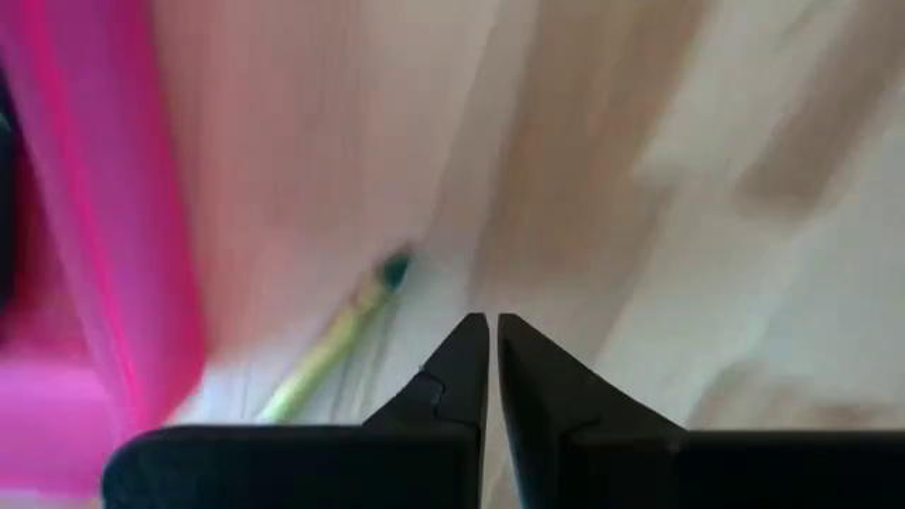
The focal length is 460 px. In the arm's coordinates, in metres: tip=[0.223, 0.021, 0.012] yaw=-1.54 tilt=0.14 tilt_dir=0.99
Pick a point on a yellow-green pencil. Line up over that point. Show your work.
Yellow-green pencil: at (337, 344)
Where the gripper would land: (499, 316)
Gap right in the image: about -0.045 m
Gap up in the image: about -0.010 m
Image right, in the arm's axes = (cos(yaw), sin(yaw)) = (cos(-1.54), sin(-1.54)) = (0.031, -1.000)
Image up, in the arm's axes = (-sin(yaw), cos(yaw)) = (1.000, 0.031)
Move = gap right * image right + gap up * image up = -0.045 * (0.031, -1.000) + (-0.010) * (1.000, 0.031) = (-0.011, 0.045) m
Goal = tip + move = (0.223, 0.021) + (-0.011, 0.045) = (0.212, 0.066) m
Length of the move = sqrt((-0.011)^2 + 0.045^2) = 0.046 m
Lined up before moving (within 0.02 m)? 0.046 >= 0.02, so no
